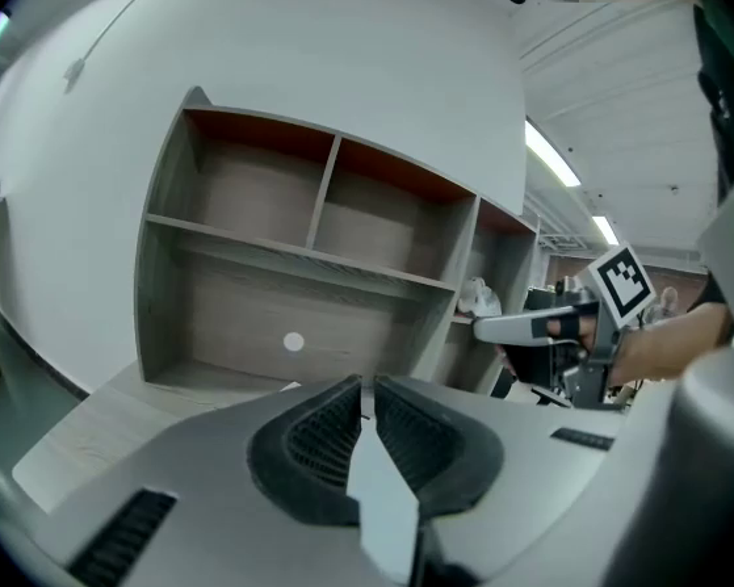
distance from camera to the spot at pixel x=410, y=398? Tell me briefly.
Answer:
8.1 cm, roughly.
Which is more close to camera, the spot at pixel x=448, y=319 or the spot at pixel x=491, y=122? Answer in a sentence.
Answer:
That's the spot at pixel x=448, y=319.
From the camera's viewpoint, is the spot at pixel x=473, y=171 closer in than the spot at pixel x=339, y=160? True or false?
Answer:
false
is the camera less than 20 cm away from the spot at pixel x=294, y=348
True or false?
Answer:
false
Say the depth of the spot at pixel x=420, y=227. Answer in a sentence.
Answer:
That's 49.3 cm.
